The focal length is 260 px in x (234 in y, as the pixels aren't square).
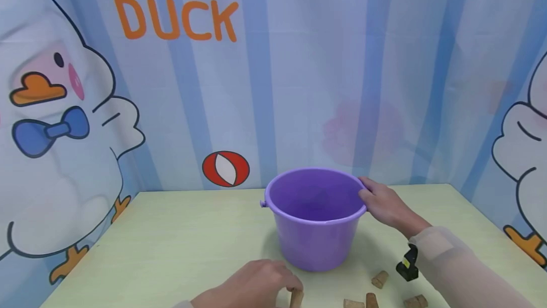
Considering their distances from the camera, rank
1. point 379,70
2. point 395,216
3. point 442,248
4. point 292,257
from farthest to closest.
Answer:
1. point 379,70
2. point 292,257
3. point 395,216
4. point 442,248

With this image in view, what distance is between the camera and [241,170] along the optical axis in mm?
795

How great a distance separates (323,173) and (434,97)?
38.8 cm

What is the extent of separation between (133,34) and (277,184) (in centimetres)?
50.1

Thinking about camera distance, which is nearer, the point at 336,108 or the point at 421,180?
the point at 336,108

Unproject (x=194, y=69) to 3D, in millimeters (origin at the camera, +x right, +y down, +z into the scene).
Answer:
(-193, -228, 654)

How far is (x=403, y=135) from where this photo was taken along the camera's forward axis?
2.389ft

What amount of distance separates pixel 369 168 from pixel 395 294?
0.402 meters

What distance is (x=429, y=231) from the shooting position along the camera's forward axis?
1.214 ft

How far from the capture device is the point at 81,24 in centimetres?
61.5

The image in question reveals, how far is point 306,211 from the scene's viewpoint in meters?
0.616

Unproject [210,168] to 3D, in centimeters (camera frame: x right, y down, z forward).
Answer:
(-18.8, 4.9, 79.3)

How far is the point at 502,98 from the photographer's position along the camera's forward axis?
60.3cm

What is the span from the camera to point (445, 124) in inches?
27.82

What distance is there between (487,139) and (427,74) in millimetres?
245

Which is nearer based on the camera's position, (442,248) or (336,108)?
(442,248)

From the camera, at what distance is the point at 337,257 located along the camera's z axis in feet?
1.725

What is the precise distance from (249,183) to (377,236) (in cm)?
41.2

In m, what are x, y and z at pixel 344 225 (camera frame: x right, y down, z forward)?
(0.140, 0.156, 0.505)

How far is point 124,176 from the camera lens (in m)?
0.762

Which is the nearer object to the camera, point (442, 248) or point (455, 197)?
point (442, 248)

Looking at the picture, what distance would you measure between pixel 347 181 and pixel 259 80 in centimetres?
35.1

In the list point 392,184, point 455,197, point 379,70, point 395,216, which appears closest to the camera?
point 395,216
